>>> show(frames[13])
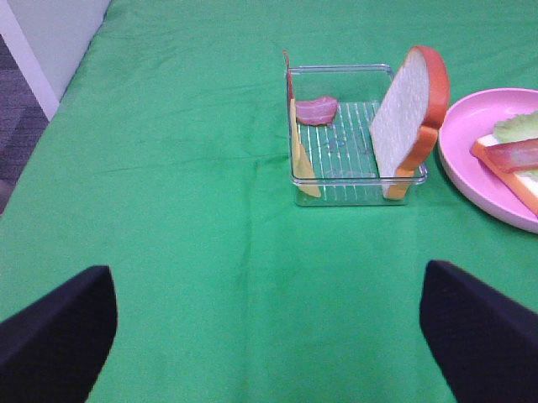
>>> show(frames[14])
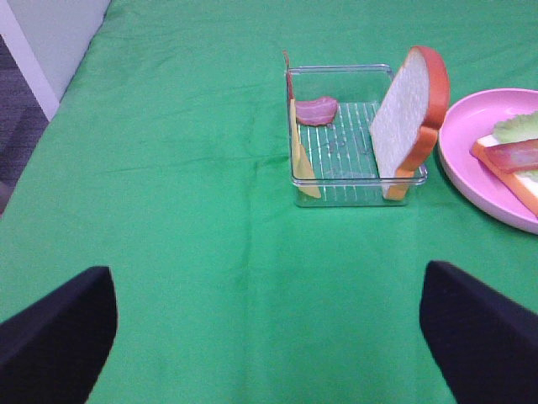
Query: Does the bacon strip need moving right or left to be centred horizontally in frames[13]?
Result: left
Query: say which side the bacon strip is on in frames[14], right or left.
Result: right
